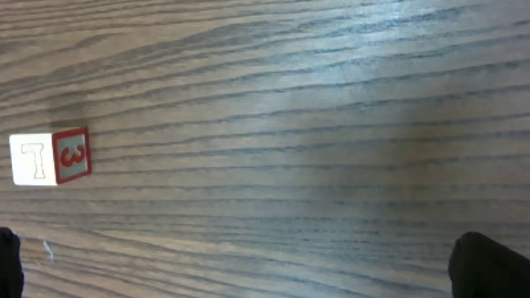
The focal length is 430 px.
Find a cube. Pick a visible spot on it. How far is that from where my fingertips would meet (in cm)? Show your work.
Where the fingertips would meet: pixel (245, 252), depth ≈ 9.5 cm
Cube: pixel (52, 155), depth ≈ 23.4 cm
Forward = object depth − fingertip depth = 23.4 − 9.5 = 13.9 cm
Right of the fingertips ≈ -10.6 cm
Down from the fingertips ≈ -0.2 cm
Straight-line distance = √(forward² + right² + down²) = √(13.9² + (-10.6)² + (-0.2)²) = 17.5 cm
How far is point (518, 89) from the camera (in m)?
0.187
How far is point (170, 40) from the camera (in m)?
0.241
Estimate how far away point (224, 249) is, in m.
0.238
